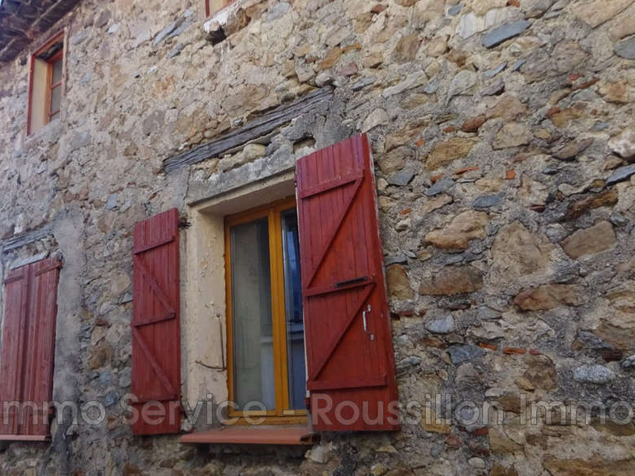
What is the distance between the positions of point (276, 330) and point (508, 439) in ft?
4.88

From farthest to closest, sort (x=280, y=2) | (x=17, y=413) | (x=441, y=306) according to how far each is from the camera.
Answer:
(x=17, y=413) → (x=280, y=2) → (x=441, y=306)

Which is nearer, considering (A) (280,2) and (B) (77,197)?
(A) (280,2)

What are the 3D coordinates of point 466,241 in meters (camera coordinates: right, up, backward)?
(0.64, -0.02, -2.75)

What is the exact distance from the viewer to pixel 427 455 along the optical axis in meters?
2.66

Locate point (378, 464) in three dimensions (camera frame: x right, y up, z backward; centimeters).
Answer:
(26, -99, -279)

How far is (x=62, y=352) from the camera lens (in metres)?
4.48

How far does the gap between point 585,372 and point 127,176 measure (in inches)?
126

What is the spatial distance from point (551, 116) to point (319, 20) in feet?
4.82

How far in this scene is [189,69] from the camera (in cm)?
417

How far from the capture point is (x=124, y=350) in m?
4.07

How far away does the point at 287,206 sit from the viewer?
12.2 feet

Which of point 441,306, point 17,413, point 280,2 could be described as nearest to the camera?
point 441,306

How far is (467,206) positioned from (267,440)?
4.75ft

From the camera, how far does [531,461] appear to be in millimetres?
2411

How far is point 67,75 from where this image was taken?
5.21 m

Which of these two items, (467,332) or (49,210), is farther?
(49,210)

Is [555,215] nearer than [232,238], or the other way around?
[555,215]

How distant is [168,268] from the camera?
3813 mm

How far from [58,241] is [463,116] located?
3.32 m

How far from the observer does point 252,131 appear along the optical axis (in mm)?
3672

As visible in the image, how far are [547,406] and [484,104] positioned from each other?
4.23 feet

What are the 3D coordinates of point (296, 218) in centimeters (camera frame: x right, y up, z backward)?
(-13, 12, -367)
